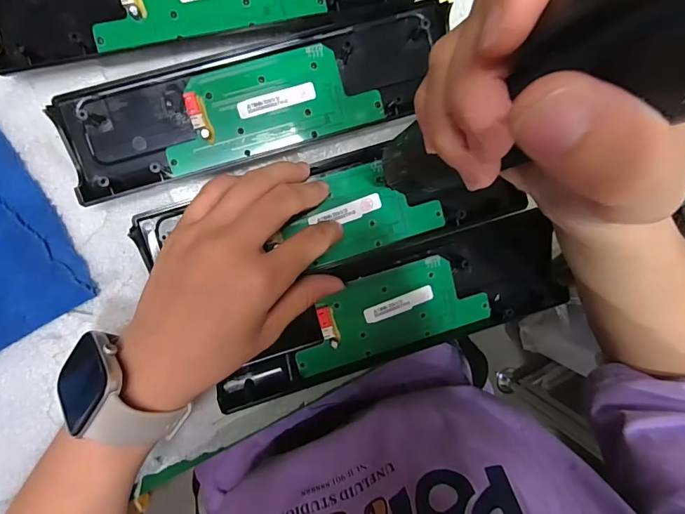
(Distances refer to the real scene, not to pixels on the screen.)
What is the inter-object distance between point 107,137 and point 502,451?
1.006 feet

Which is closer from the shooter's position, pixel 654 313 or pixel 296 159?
pixel 654 313

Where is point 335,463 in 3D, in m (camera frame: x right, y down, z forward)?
(-0.005, 0.134, 0.275)

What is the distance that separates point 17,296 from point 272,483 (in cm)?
20.0

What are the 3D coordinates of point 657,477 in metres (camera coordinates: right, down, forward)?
(0.161, 0.113, 0.224)

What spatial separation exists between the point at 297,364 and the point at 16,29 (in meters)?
0.261

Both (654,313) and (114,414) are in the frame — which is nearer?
(114,414)

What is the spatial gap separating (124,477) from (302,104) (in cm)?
23.8

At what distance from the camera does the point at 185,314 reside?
0.200m

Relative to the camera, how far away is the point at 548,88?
0.089 m

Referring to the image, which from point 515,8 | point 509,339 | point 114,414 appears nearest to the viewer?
point 515,8

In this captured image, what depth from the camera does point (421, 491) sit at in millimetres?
238

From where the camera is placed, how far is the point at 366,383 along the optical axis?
1.272 feet

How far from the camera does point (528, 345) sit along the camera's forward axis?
1.125 metres

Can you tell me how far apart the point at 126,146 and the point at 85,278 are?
0.088 m

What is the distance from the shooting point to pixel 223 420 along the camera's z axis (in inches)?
11.43

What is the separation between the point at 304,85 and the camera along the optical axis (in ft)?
0.862

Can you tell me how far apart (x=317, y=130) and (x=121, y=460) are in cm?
21.7

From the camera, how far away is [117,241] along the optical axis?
0.264 meters

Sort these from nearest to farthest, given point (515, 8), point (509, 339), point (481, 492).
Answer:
point (515, 8) < point (481, 492) < point (509, 339)

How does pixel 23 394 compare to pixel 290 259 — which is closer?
pixel 290 259

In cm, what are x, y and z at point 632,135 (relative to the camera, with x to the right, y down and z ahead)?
(5.9, -2.5, 9.0)

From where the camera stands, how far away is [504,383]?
3.942 feet
